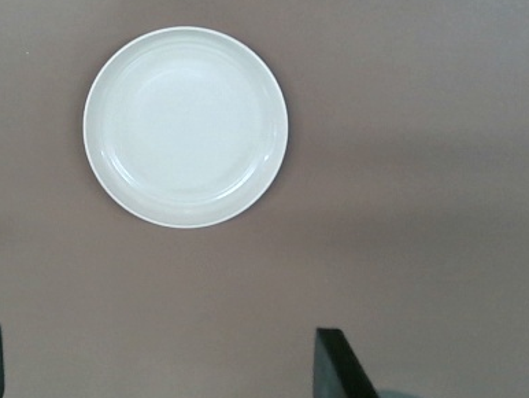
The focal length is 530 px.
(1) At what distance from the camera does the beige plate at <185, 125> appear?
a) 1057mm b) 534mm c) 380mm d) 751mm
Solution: b
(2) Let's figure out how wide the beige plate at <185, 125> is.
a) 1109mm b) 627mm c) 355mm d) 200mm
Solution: d
